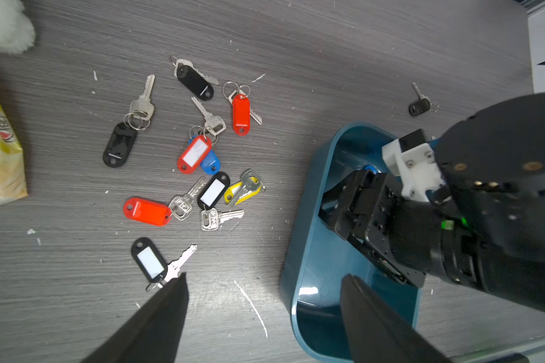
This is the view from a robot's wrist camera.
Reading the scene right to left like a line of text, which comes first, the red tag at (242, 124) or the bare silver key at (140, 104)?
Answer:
the red tag
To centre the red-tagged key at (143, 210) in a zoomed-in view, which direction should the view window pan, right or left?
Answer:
left
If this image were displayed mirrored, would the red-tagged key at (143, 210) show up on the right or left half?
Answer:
right
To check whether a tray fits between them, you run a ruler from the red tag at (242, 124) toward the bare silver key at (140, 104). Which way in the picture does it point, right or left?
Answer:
left
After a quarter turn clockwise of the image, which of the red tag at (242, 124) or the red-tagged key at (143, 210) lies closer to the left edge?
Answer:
the red-tagged key
